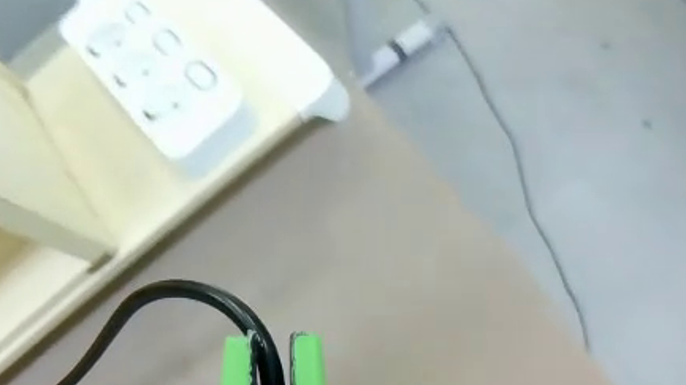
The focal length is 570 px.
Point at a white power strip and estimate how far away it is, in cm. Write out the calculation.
Pixel: (171, 89)
Endpoints: (121, 103), (184, 36)
Apparent span = √((184 − 121)² + (103 − 36)²) = 92 px
Real span ≈ 6.7 cm
Distance from the camera = focal length × real span / apparent span = 570 × 6.7 / 92 = 41.5 cm
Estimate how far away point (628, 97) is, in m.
1.26
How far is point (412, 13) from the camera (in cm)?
146.0
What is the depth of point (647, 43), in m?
1.28
